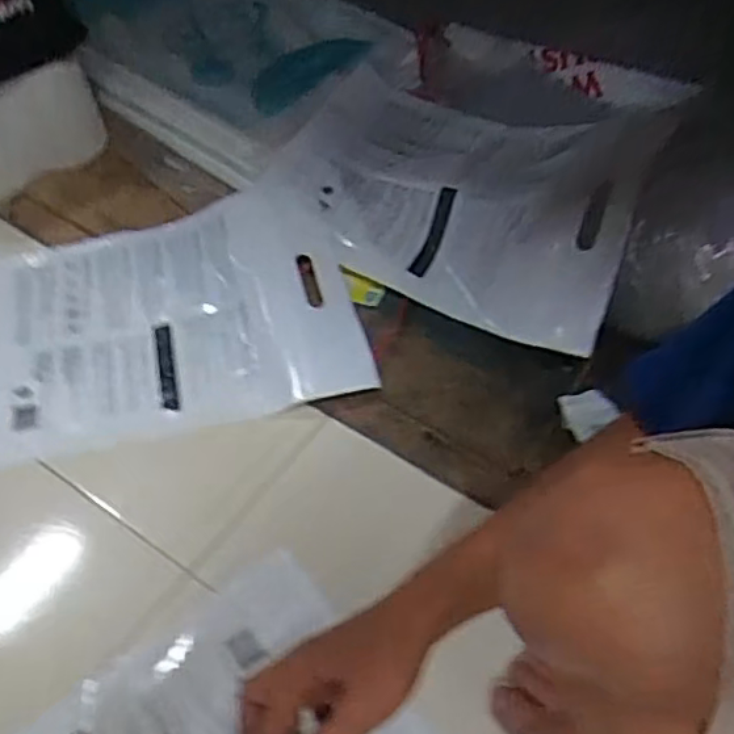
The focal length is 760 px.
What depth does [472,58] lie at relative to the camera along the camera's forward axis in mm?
1144

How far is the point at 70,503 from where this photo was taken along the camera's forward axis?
71.1 centimetres

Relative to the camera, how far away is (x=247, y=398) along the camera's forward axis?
79.1cm

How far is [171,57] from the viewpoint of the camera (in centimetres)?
106.5

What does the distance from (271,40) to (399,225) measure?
40.7cm

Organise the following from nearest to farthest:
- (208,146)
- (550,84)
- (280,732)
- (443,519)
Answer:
(280,732) → (443,519) → (208,146) → (550,84)

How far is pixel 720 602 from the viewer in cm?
27.2

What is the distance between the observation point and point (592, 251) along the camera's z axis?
81.4 cm

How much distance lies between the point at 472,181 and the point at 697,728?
73.3 cm

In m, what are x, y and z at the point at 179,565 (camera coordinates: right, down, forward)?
(-0.169, 0.178, 0.675)

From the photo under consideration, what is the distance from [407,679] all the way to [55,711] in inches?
13.01

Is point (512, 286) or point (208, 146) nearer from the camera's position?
point (512, 286)

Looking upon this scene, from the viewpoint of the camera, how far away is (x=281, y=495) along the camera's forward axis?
28.42 inches

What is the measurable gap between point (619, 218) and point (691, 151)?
94mm

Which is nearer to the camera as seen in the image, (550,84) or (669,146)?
(669,146)

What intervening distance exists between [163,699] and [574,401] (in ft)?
1.569

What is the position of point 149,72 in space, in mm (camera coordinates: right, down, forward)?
(-298, -401, 1036)

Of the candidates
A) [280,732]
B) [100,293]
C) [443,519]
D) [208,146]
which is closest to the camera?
[280,732]

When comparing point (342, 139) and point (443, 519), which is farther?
point (342, 139)

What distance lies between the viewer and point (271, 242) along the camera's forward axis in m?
0.887

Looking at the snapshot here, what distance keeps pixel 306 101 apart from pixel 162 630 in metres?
0.696

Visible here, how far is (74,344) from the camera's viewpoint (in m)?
0.836

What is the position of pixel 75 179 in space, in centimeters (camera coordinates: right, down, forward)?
(-38.0, -24.4, 98.2)
